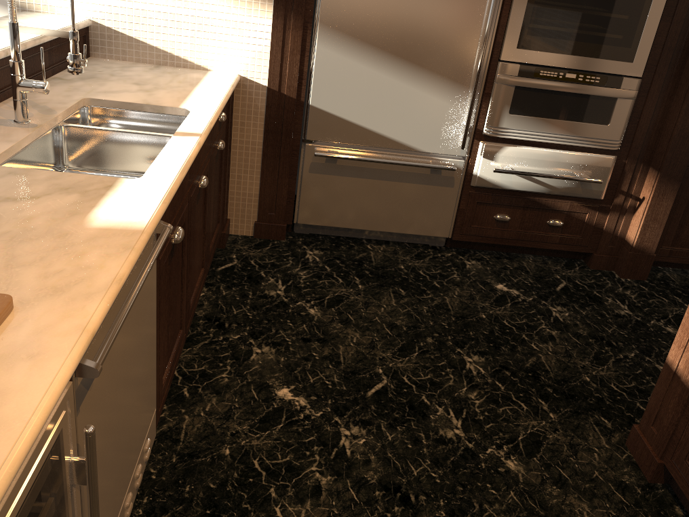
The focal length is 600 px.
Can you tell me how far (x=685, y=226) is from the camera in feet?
11.4

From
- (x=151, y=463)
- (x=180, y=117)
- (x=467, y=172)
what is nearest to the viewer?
(x=151, y=463)

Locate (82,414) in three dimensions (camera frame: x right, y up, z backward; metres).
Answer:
(-0.50, -0.30, -1.18)

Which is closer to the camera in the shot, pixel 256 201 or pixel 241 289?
pixel 241 289

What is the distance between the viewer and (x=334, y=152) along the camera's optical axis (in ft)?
10.4

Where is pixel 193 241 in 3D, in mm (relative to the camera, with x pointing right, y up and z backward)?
(-591, 69, -2348)

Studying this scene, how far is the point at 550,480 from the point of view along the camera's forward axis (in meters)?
2.12

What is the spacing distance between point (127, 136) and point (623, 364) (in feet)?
7.64

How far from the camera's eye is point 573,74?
3004 millimetres

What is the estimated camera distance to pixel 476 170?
3253 mm

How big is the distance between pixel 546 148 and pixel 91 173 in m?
2.29

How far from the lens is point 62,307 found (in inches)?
43.5

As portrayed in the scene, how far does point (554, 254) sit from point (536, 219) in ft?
1.11

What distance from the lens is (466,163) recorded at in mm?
3258

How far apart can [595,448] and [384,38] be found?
203cm

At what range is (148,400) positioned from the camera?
1784mm

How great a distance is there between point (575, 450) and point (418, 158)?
1.62 meters

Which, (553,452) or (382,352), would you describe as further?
(382,352)

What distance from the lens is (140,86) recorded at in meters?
2.52

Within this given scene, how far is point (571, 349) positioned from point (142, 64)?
2.47 metres

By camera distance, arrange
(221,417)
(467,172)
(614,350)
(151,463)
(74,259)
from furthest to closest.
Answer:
(467,172)
(614,350)
(221,417)
(151,463)
(74,259)

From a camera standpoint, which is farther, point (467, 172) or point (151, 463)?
point (467, 172)

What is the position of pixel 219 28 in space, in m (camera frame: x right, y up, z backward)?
(-0.61, 1.13, -2.84)
